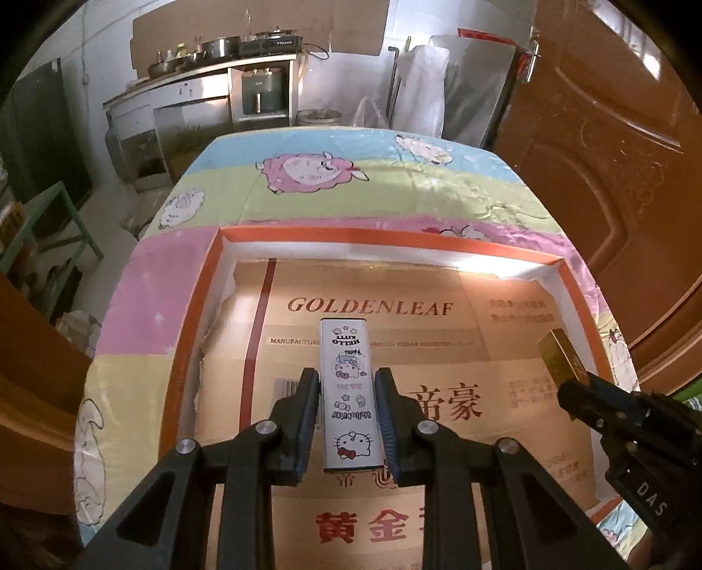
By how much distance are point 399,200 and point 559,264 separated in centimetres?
17.6

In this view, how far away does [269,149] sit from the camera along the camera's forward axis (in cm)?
32.2

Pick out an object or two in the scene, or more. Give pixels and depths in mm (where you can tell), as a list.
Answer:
- green stool (42, 200)
- white cartoon-cat box (349, 395): 116 mm
- brown door (614, 175)
- pastel cartoon-sheep cloth (394, 189): 272 mm
- orange-rimmed tray (206, 285): 155 mm
- gold case (559, 358): 129 mm

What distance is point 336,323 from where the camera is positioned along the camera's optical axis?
0.450ft

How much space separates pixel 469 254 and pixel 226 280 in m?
0.185

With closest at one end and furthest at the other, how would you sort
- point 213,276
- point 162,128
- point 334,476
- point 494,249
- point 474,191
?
point 334,476 < point 213,276 < point 494,249 < point 474,191 < point 162,128

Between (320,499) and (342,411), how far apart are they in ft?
0.179

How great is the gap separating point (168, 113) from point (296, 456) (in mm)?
1857

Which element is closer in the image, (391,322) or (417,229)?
(391,322)

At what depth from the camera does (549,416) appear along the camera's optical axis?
0.140 meters

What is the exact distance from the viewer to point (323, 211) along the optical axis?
24.0 cm

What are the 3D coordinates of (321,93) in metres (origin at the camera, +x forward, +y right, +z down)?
(1.376, -0.176, -1.427)

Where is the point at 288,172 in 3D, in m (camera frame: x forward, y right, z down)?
(0.281, -0.069, -0.156)

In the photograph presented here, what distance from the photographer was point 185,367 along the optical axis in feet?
0.411

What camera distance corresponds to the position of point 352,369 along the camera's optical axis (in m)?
0.123

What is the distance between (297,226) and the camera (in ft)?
0.575

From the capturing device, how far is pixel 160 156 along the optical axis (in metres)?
1.199

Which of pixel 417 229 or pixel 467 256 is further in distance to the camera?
pixel 417 229
